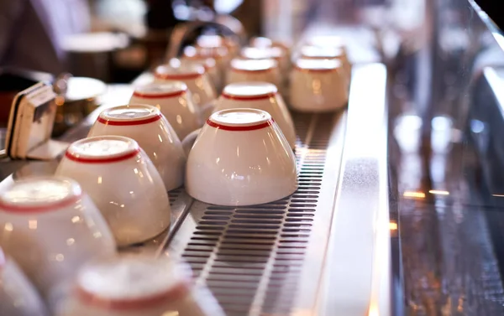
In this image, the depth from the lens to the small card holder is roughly 90.6 cm.
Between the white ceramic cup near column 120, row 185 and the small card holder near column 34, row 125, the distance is 24.2 cm.
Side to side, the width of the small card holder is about 5.7 cm.
